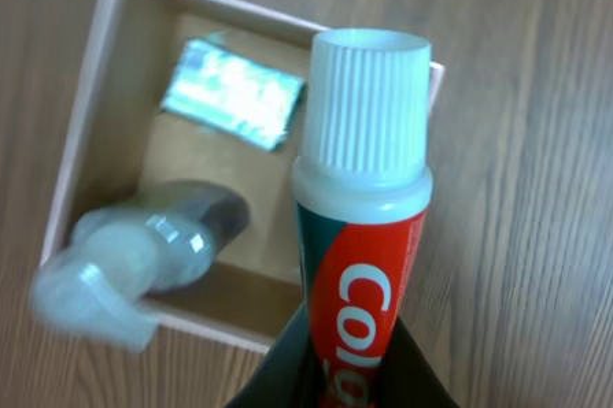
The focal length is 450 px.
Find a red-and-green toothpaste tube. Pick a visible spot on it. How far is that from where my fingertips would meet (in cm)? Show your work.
Where the fingertips would meet: at (340, 320), depth ≈ 9.5 cm
Red-and-green toothpaste tube: at (361, 173), depth ≈ 6.2 cm
Ahead = object depth - fingertip depth = 6.2 - 9.5 = -3.3 cm
Right of the fingertips ≈ 0.3 cm
Down from the fingertips ≈ -3.2 cm
Total distance = √(ahead² + right² + down²) = √((-3.3)² + 0.3² + (-3.2)²) = 4.6 cm
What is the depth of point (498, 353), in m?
0.367
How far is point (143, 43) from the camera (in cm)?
27.4
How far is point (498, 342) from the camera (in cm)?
36.5
